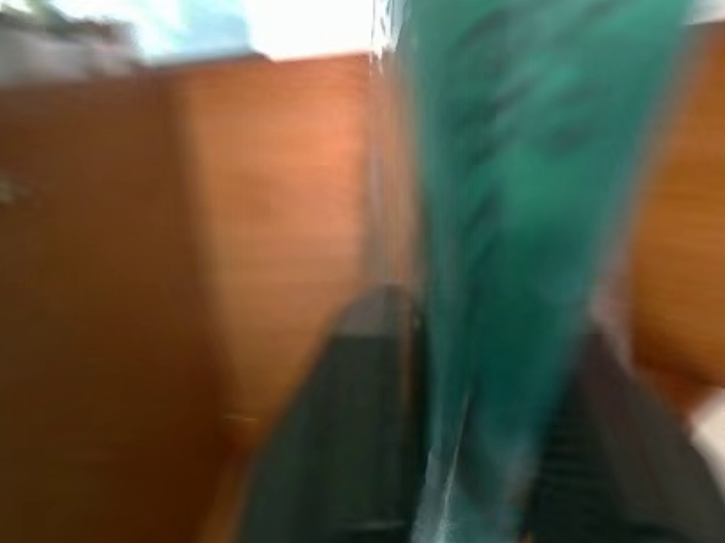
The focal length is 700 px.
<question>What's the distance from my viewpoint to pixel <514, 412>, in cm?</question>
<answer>Looks like 7.0 cm.</answer>
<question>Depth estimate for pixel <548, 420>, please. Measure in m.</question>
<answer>That's 0.071 m.</answer>
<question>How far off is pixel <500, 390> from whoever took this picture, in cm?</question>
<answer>About 6.9 cm.</answer>
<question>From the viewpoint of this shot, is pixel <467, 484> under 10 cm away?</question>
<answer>yes</answer>
